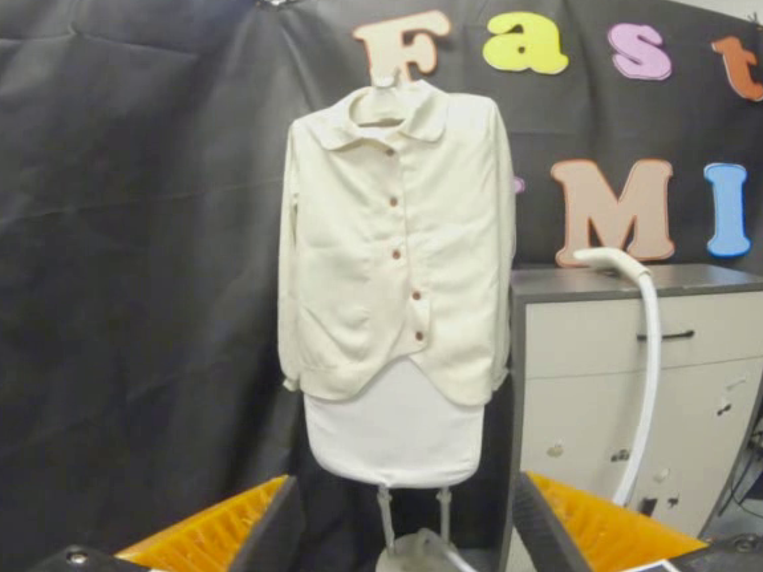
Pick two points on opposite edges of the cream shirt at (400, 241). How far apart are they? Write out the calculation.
Actual size ≈ 42.0 cm
Edge pixels: (281, 236), (514, 246)
Apparent size = √((514 − 281)² + (246 − 236)²) = 233 px
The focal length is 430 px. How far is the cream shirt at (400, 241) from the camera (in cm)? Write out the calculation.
Depth = focal length × actual size / apparent size = 430 × 42.0 / 233 = 77.5 cm
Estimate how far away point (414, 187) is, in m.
0.72
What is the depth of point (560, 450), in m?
0.73
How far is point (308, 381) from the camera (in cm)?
76.8
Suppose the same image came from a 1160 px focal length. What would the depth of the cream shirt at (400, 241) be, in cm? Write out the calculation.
Depth = focal length × actual size / apparent size = 1160 × 42.0 / 233 = 209.1 cm
